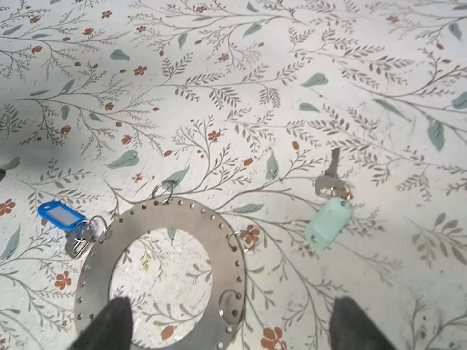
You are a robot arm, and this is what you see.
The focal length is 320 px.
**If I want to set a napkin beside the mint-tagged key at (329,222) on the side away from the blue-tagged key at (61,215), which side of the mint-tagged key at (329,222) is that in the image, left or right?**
Right

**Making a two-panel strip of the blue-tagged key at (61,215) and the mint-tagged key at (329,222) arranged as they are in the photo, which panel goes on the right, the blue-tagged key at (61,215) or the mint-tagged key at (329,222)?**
The mint-tagged key

